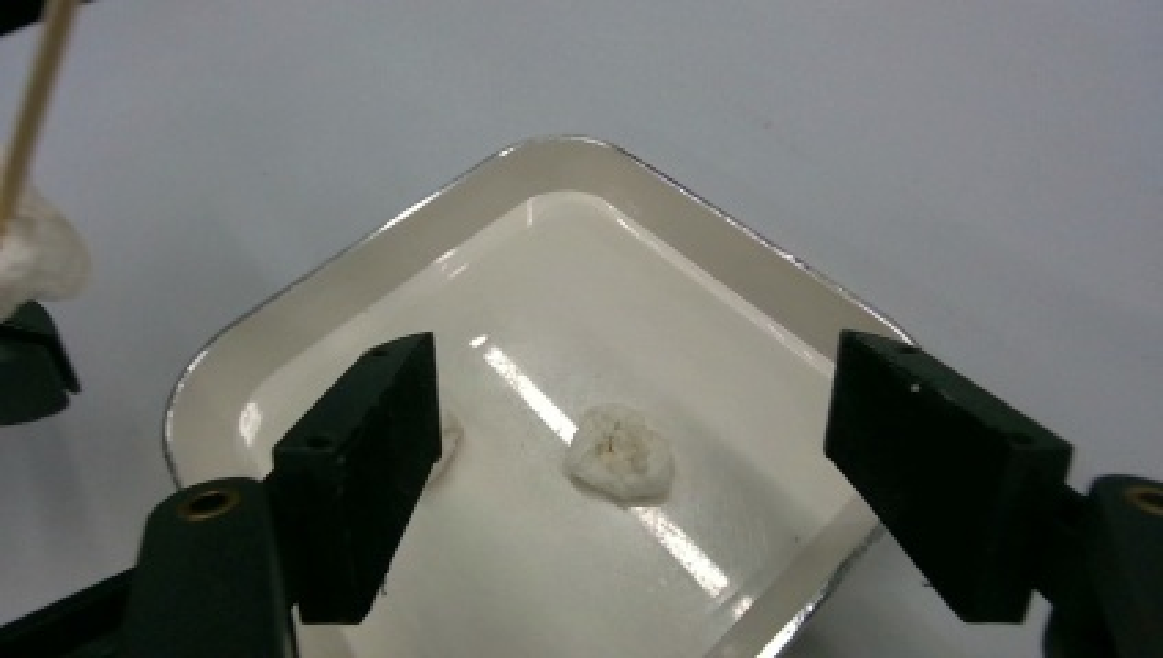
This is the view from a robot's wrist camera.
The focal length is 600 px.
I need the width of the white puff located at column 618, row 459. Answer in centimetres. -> 2.4 cm
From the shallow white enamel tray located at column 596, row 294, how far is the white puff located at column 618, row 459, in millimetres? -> 56 mm
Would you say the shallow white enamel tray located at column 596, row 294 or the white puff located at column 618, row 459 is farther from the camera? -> the shallow white enamel tray
